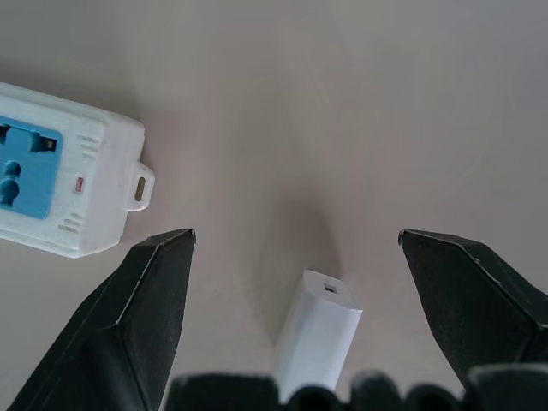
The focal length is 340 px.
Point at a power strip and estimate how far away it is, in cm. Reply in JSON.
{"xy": [73, 177], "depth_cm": 12.2}
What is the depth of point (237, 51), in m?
0.143
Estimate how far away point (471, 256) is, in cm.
7.3
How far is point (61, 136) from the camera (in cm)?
12.0
